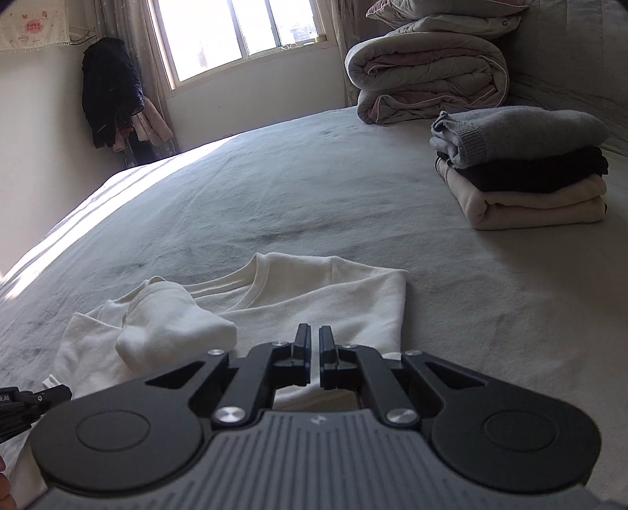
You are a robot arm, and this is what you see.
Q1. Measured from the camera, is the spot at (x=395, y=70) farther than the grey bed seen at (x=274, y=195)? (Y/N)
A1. Y.

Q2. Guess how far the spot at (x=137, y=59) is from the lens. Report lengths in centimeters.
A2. 168.5 cm.

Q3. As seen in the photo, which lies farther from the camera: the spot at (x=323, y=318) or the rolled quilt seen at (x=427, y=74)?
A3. The rolled quilt seen at (x=427, y=74).

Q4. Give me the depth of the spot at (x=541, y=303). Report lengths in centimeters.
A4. 17.6 cm.

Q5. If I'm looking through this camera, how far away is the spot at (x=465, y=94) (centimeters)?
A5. 69.0 cm.

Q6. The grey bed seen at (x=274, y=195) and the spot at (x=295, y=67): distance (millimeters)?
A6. 2080 mm.

